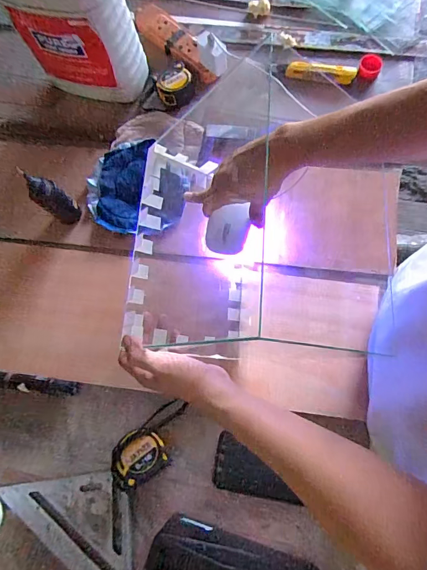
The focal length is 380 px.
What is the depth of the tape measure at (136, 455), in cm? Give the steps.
Opposite edges: (113, 475), (163, 440)
Real span ≈ 8.3 cm
Span in pixels = √((163 - 113)² + (475 - 440)²) = 61 px
Depth = focal length · real span / span in pixels = 380 · 8.3 / 61 = 51.7 cm
